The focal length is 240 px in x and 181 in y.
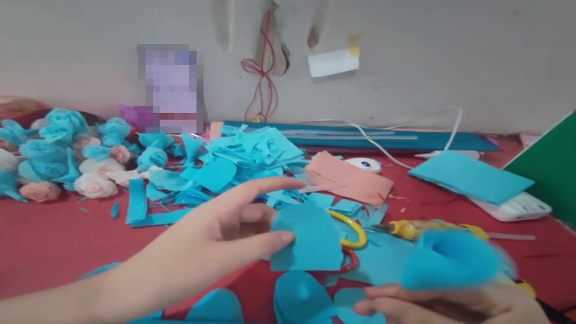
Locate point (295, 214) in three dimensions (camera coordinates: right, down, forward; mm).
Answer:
(5, 46, 152)

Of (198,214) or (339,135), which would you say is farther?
(339,135)

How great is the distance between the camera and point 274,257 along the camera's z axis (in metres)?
0.138

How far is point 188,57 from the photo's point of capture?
0.400 meters

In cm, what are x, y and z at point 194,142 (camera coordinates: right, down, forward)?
(-14.2, -3.6, 36.5)

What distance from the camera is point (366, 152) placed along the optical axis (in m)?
0.452

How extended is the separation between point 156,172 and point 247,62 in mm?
264

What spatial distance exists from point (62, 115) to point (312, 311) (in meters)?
0.399

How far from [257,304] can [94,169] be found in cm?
26.7

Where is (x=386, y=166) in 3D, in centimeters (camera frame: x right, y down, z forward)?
(16.6, 1.3, 42.8)

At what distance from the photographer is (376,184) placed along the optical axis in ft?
1.128

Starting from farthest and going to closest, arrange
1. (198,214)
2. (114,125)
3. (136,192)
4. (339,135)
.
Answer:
(339,135), (114,125), (136,192), (198,214)

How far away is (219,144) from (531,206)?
42.7 cm

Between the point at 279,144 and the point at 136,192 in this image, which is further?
the point at 279,144

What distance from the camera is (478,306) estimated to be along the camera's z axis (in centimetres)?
11.6

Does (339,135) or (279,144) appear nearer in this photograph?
(279,144)

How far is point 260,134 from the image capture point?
1.286ft

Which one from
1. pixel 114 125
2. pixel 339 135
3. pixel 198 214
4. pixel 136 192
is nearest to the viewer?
pixel 198 214

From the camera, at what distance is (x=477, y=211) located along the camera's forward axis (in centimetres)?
33.9

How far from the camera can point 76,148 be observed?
28.2 centimetres

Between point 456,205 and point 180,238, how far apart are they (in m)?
0.374

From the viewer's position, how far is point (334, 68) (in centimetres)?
41.8

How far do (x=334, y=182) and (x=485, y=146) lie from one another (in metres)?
0.384
